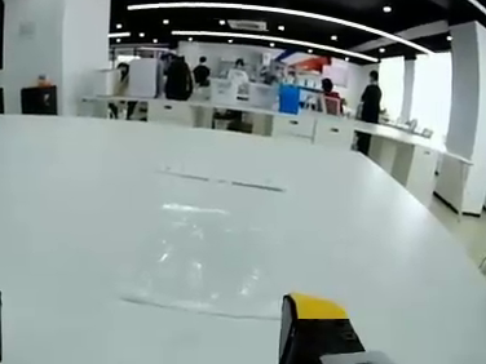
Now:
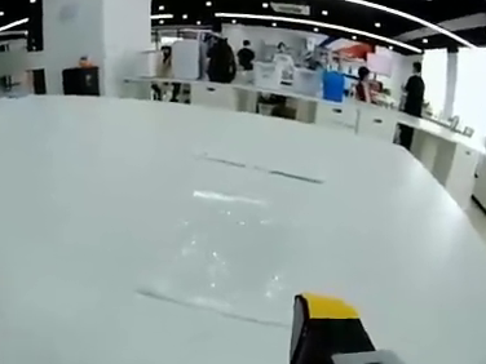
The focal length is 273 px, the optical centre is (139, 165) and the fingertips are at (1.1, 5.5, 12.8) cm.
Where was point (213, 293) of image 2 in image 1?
[192, 296]
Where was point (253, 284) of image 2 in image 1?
[231, 285]
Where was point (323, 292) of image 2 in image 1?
[312, 292]
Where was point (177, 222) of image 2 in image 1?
[149, 234]
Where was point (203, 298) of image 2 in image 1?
[182, 301]
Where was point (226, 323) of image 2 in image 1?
[208, 322]
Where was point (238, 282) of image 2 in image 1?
[215, 284]
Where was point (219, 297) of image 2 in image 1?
[198, 299]
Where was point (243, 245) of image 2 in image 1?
[216, 252]
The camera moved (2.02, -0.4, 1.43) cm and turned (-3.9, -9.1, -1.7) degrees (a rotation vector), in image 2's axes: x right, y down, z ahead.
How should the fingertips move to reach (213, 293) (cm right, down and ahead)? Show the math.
Match in image 1: (192, 296)
Lens distortion: too large to triangulate
Depth ≈ 23.7 cm
Right of the camera ≈ 7.2 cm
Down from the camera ≈ 12.5 cm
From the fingertips = (right, down, depth) − fingertips = (7.2, 12.5, 23.7) − (1.1, 5.5, 12.8) = (6.1, 7.0, 10.9) cm
If I closed now, would that point be between the fingertips? no
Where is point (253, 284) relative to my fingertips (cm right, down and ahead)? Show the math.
Match in image 1: (231, 285)
Lens distortion: too large to triangulate
Depth ≈ 24.4 cm
Right of the camera ≈ 11.8 cm
Down from the camera ≈ 12.3 cm
From the fingertips = (right, down, depth) − fingertips = (11.8, 12.3, 24.4) − (1.1, 5.5, 12.8) = (10.7, 6.8, 11.6) cm
If I closed now, would that point be between the fingertips? no
